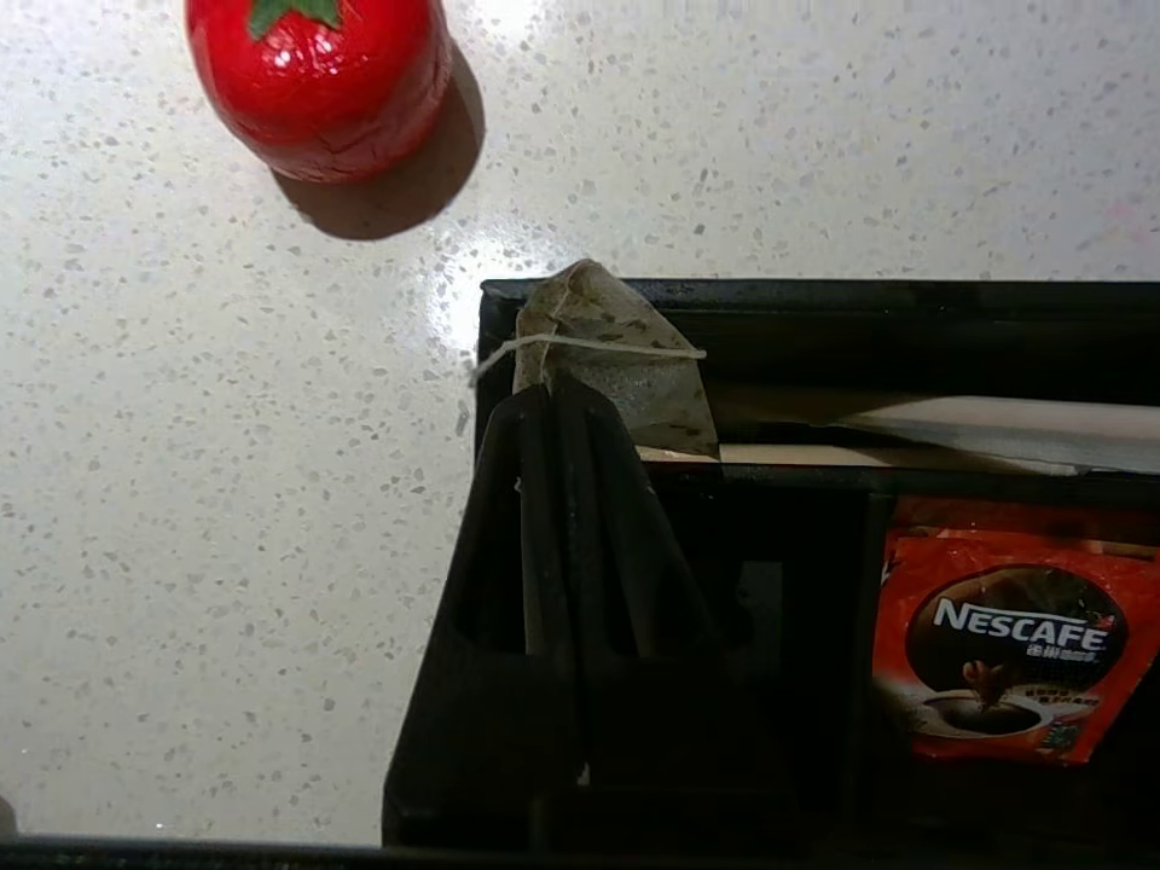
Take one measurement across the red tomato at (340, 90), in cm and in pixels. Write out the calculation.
Real size ≈ 6.7 cm
Opposite edges: (206, 90), (445, 90)
Size in pixels = 445 − 206 = 239 px
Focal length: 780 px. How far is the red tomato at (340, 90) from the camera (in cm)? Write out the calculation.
Depth = focal length × real size ÷ size in pixels = 780 × 6.7 ÷ 239 = 21.9 cm
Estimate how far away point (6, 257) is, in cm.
27.2
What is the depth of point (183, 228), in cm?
26.4
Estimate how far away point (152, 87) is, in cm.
26.8
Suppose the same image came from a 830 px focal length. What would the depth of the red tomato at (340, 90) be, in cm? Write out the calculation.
Depth = focal length × real size ÷ size in pixels = 830 × 6.7 ÷ 239 = 23.3 cm
